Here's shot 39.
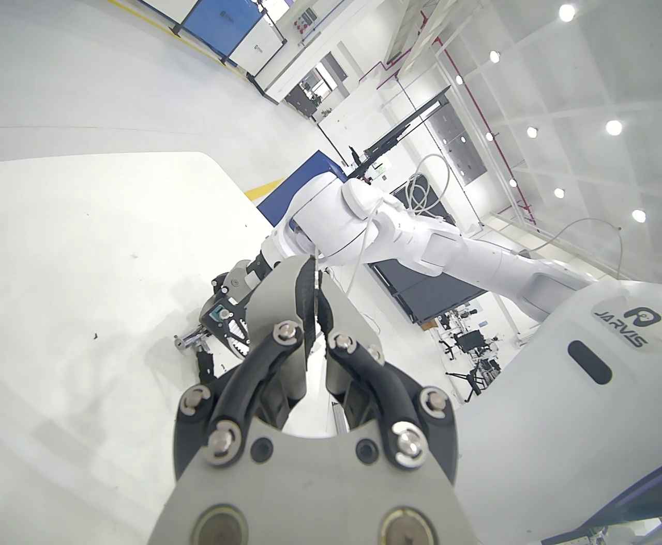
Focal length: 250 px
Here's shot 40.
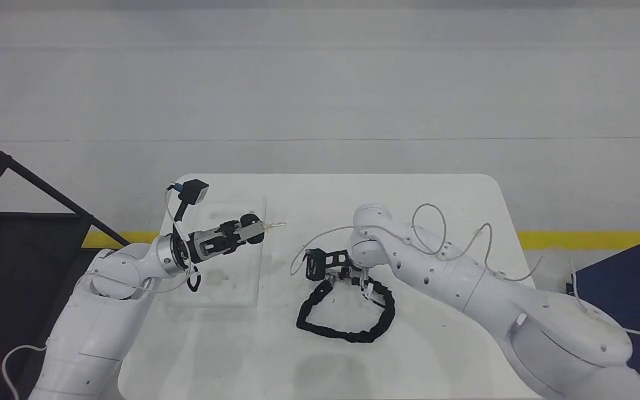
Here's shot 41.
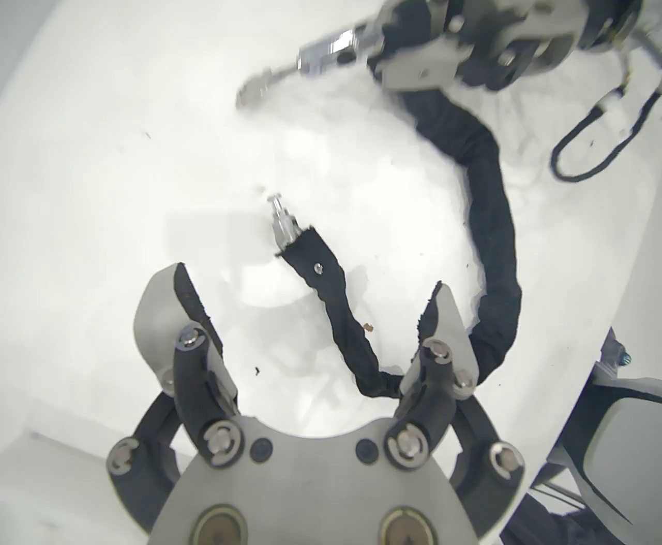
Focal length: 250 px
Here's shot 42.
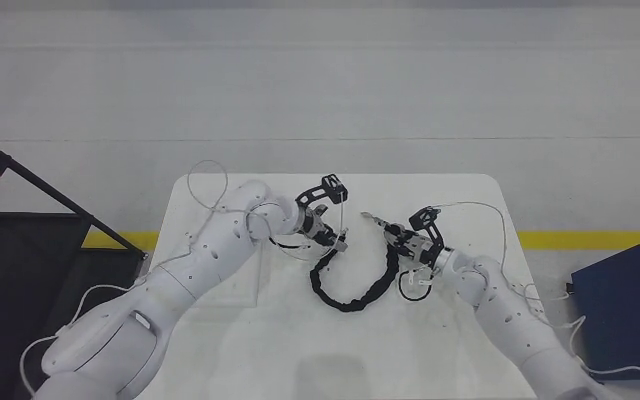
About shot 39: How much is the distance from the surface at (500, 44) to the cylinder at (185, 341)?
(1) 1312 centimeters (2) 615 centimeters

2

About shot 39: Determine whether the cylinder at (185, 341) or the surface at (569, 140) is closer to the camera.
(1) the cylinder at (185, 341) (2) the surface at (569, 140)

1

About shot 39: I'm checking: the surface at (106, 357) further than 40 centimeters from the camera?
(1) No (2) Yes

1

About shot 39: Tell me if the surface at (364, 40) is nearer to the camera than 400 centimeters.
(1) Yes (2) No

2

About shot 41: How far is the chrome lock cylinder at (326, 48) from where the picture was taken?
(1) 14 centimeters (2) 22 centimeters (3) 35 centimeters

1

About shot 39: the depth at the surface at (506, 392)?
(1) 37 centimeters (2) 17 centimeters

1

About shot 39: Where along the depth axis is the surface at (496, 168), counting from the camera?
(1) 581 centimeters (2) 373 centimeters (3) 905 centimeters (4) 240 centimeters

1

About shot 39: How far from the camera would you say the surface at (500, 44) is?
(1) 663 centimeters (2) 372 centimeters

2

